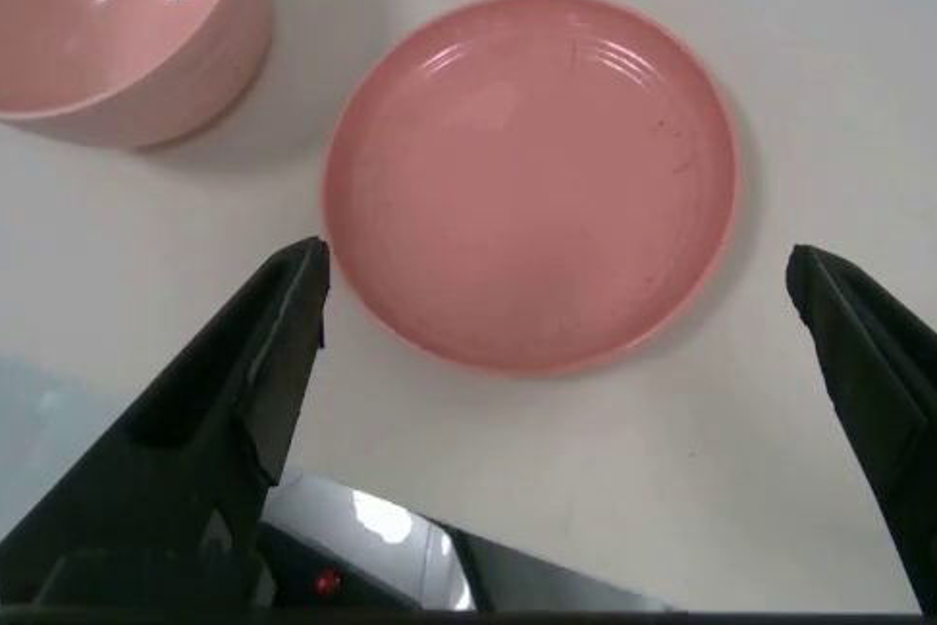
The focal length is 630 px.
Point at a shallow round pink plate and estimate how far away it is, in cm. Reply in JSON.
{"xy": [533, 176], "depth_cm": 29.7}
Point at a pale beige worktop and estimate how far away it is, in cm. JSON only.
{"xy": [905, 87], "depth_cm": 29.3}
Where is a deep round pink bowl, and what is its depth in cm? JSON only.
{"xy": [91, 27], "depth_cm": 31.9}
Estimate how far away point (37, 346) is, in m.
0.29
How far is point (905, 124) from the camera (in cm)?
28.5
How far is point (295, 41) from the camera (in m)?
0.33
